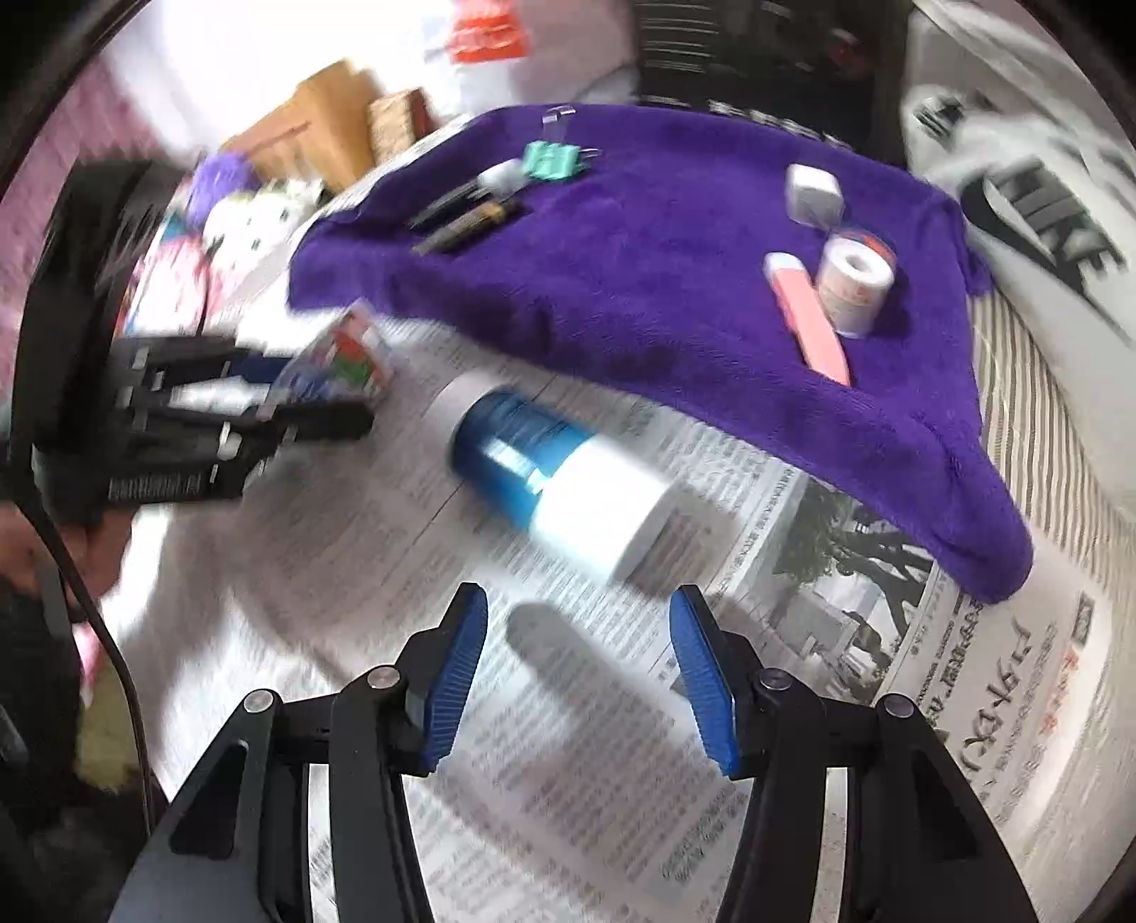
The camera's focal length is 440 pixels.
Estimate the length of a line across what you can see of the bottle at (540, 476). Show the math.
Real size ≈ 3.2 cm
Endpoints: (511, 520), (576, 423)
Size in the image = √((576 - 511)² + (520 - 423)²) = 117 px
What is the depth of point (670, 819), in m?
0.096
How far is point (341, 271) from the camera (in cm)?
19.5
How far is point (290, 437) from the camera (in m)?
0.135
